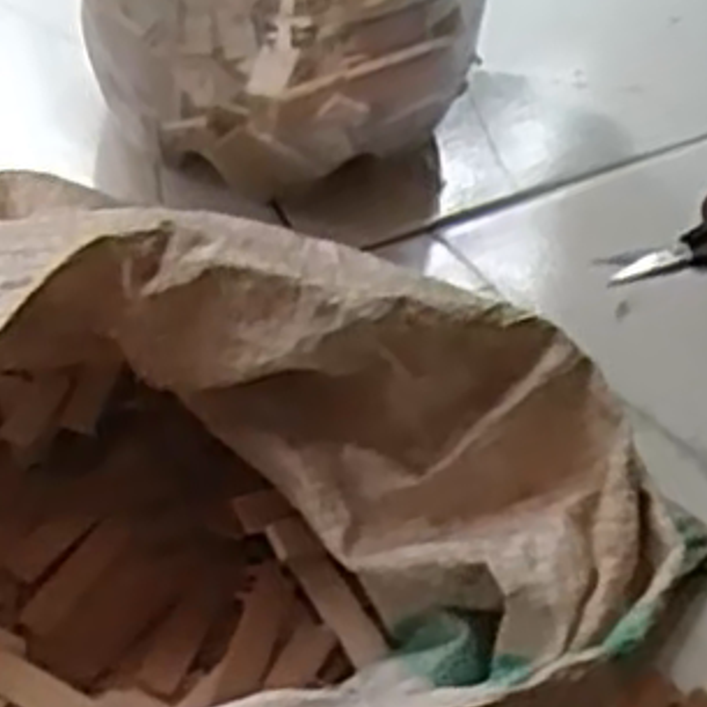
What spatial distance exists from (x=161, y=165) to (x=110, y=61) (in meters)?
0.071

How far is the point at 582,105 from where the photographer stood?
959 millimetres

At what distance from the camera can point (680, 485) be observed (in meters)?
0.760

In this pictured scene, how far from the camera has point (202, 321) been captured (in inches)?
23.67

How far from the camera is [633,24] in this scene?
0.981m

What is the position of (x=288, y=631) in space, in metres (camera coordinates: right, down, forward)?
(-0.031, 0.129, 0.661)

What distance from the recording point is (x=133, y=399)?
730mm

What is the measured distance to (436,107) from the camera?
0.839 meters

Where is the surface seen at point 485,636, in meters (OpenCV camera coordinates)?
(0.052, 0.114, 0.586)

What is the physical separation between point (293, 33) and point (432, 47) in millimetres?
120

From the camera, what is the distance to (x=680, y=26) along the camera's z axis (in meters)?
0.992

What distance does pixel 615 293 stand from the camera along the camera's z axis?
2.765 ft

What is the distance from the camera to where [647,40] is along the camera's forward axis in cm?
98.2

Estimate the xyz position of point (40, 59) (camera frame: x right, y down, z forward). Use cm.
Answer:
(-21.2, -20.0, 92.0)
